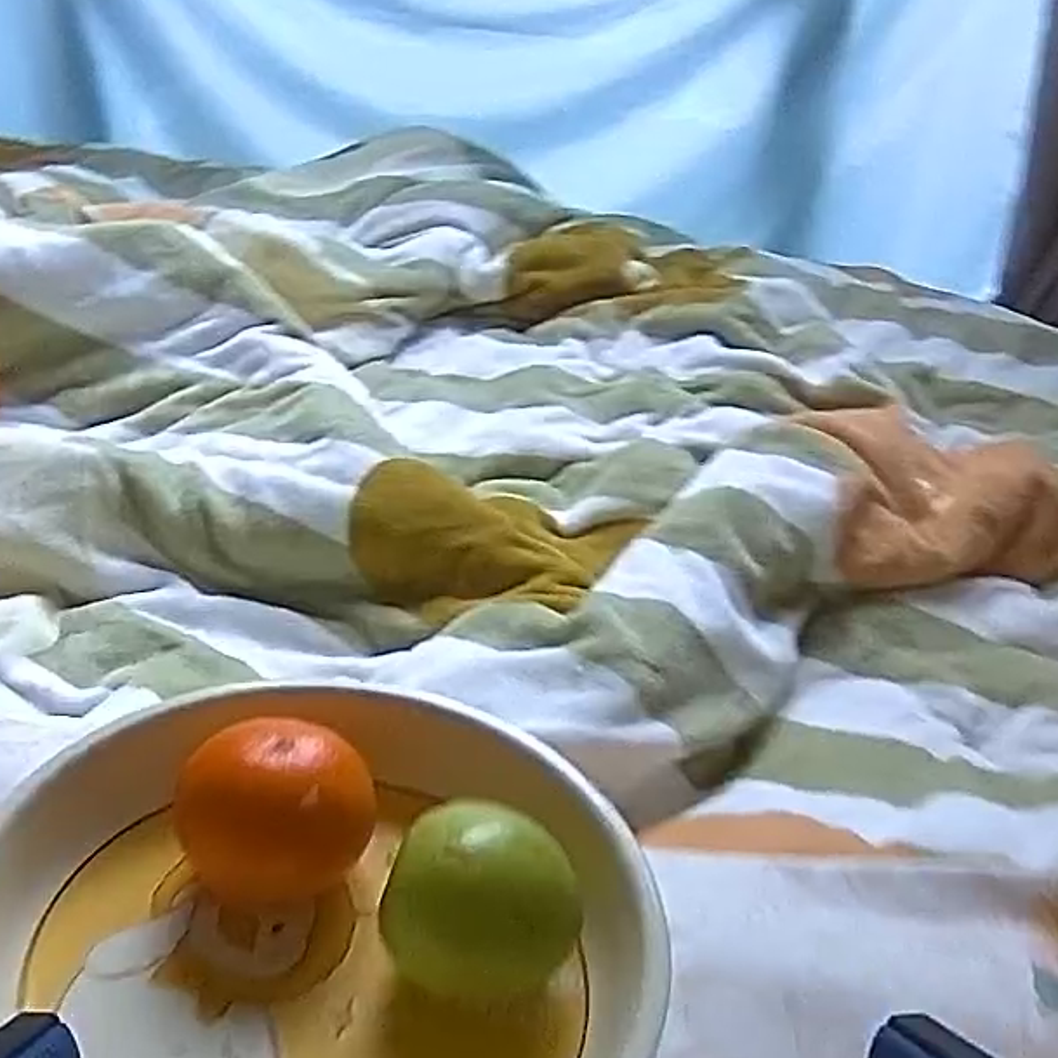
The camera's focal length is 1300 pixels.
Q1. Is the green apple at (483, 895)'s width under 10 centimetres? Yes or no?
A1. Yes

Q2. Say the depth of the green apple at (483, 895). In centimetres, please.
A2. 32.4

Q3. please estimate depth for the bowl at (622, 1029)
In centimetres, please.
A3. 32.0

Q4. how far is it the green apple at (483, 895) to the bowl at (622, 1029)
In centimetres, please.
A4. 4.9

